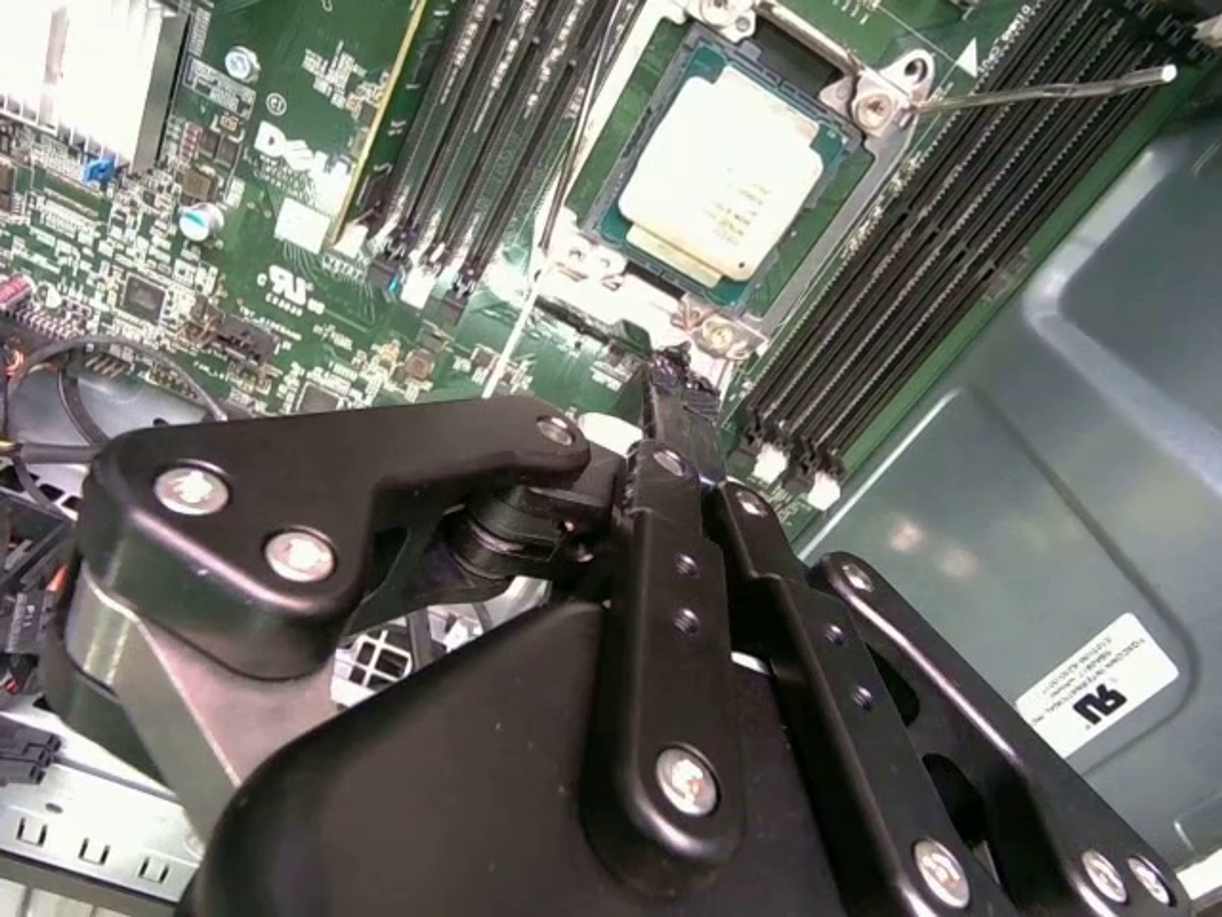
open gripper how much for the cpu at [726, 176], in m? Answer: Somewhere near 0.042 metres.
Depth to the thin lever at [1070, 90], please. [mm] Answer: Looks like 140 millimetres.
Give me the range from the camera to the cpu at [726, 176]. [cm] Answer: The depth is 19.4 centimetres.
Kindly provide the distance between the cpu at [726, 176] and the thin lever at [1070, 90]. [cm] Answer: Roughly 7.8 centimetres.
